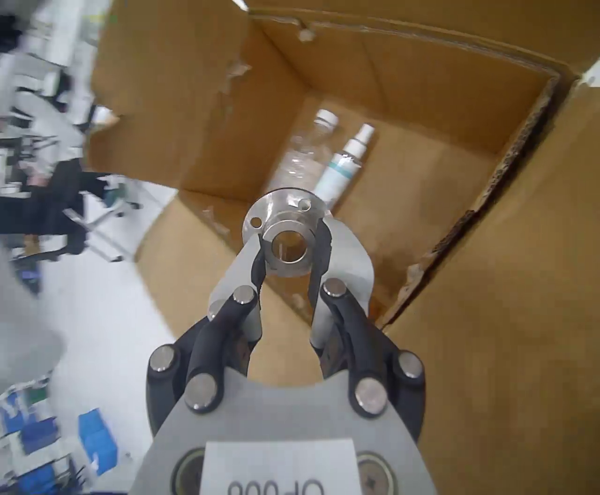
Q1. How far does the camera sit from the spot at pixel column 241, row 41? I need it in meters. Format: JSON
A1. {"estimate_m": 0.26}

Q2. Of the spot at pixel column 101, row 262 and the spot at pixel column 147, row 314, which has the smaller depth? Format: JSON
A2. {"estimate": "spot at pixel column 147, row 314"}

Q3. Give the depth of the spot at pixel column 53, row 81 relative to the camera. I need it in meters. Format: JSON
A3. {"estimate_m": 2.86}

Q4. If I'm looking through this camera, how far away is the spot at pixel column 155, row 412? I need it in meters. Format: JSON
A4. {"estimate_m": 0.06}

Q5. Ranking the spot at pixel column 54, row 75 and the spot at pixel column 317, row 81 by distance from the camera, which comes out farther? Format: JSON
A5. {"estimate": "spot at pixel column 54, row 75"}

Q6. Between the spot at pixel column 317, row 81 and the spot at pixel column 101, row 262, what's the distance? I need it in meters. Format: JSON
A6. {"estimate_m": 3.01}

